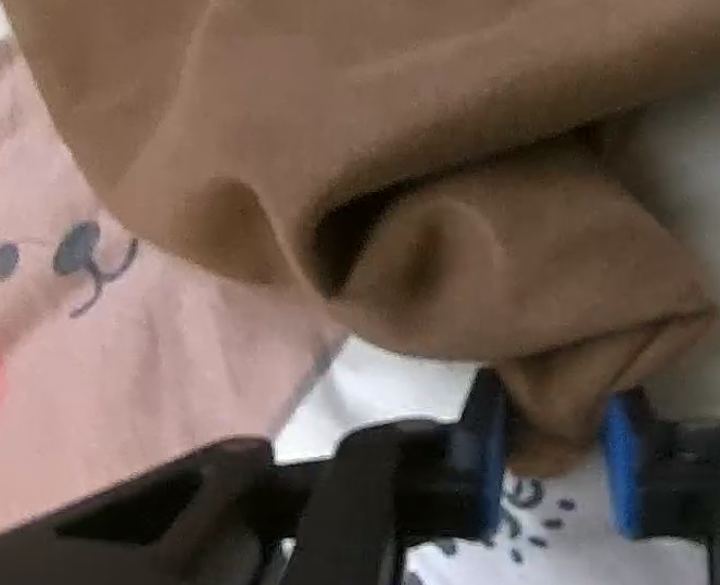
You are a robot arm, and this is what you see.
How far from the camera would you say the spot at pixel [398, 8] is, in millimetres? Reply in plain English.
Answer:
The range from the camera to the spot at pixel [398, 8] is 167 mm.
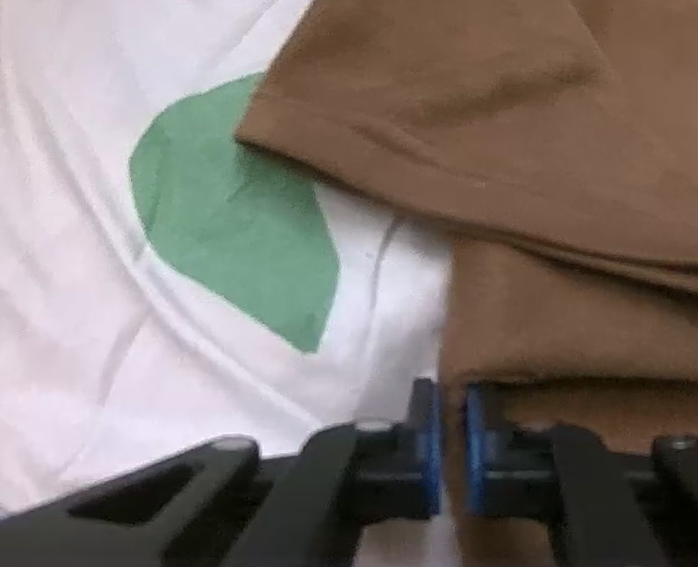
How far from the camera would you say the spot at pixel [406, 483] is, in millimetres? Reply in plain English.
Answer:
The range from the camera to the spot at pixel [406, 483] is 95 mm.
